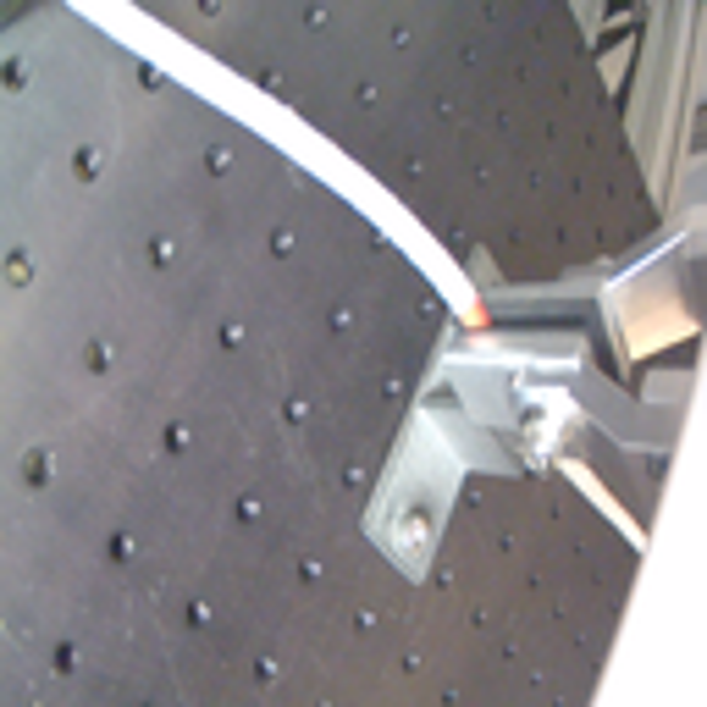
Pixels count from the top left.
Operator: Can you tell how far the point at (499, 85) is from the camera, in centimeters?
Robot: 21.8
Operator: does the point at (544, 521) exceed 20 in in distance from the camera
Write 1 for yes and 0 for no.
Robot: 0
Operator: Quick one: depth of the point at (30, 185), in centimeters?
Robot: 11.8
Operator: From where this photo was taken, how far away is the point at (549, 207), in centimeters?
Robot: 23.5
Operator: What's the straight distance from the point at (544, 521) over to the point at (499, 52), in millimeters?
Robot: 146
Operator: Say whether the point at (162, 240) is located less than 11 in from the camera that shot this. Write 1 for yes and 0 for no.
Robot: 1
